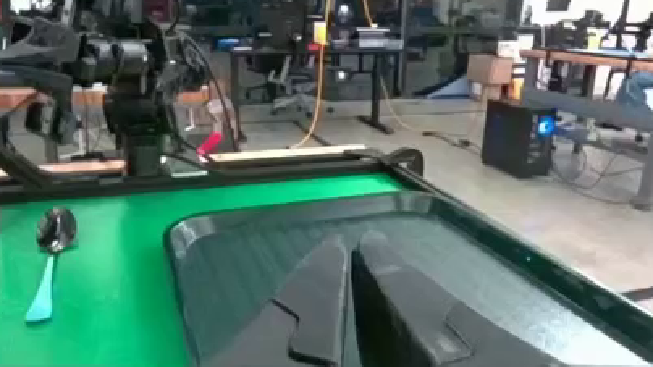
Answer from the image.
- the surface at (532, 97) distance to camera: 403 cm
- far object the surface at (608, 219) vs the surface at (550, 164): The surface at (550, 164)
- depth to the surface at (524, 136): 375 cm
